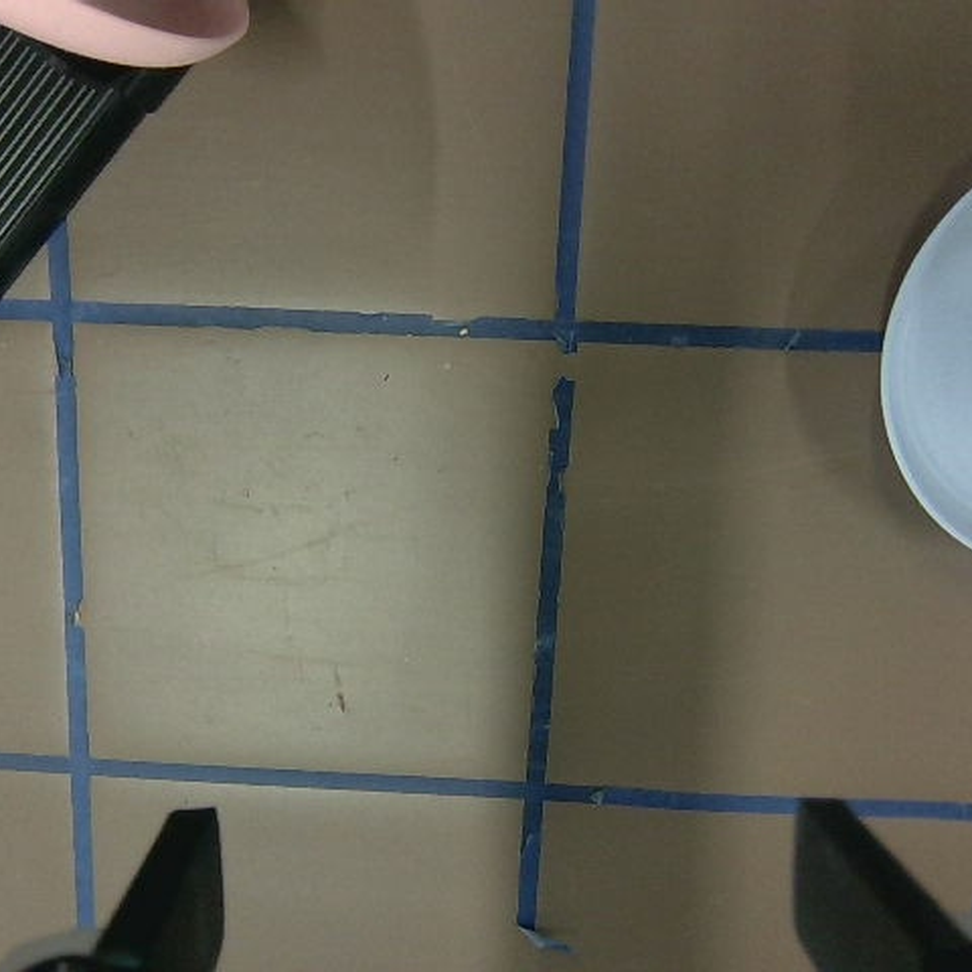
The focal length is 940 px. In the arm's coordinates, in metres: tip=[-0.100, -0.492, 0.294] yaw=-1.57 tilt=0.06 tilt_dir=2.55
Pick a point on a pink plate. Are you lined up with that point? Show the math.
Pink plate: pixel (122, 31)
Going straight down, the gripper lands at: (477, 505)
Error right in the picture ~ -0.110 m
Error up in the picture ~ 0.180 m
Picture right, in the arm's axes = (cos(yaw), sin(yaw)) = (cos(-1.57), sin(-1.57)) = (0.001, -1.000)
Picture up, in the arm's axes = (-sin(yaw), cos(yaw)) = (1.000, 0.001)
Move = error right * picture right + error up * picture up = -0.110 * (0.001, -1.000) + 0.180 * (1.000, 0.001) = (0.180, 0.110) m
Target = tip + move = (-0.100, -0.492) + (0.180, 0.110) = (0.080, -0.382) m
Length of the move = sqrt(0.180**2 + 0.110**2) = 0.211 m
Lined up (within 0.02 m)? 0.211 >= 0.02, so no
